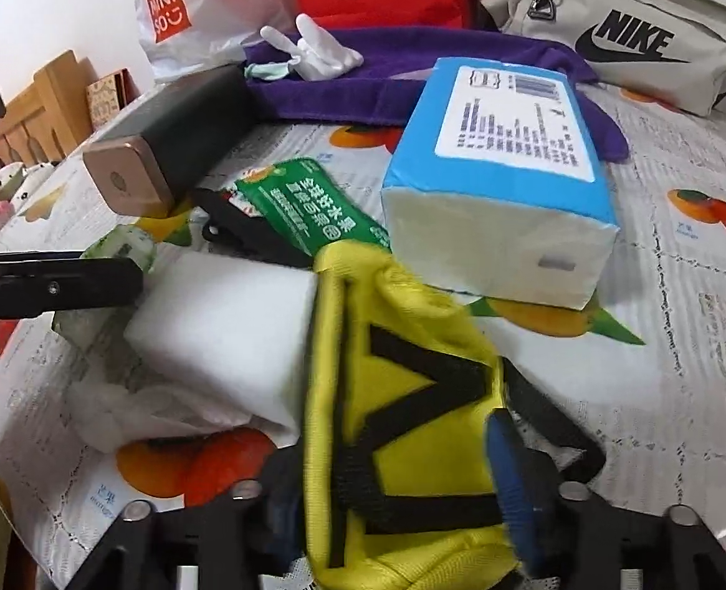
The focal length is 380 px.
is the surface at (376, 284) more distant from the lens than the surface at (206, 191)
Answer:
no
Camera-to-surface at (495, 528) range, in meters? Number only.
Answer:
0.089
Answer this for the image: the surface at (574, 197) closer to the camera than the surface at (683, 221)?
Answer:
yes
